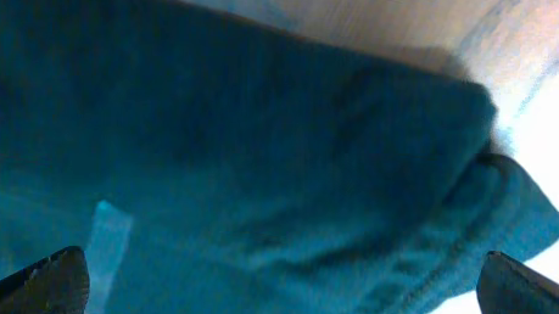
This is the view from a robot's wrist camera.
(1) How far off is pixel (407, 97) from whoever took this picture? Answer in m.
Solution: ~0.11m.
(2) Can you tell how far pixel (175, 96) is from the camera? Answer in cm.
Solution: ~12cm.
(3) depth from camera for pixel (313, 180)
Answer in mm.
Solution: ~113mm.
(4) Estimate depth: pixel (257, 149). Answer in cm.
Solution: ~11cm.
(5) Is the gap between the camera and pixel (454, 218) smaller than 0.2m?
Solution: Yes.
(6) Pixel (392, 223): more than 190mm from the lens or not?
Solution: No.
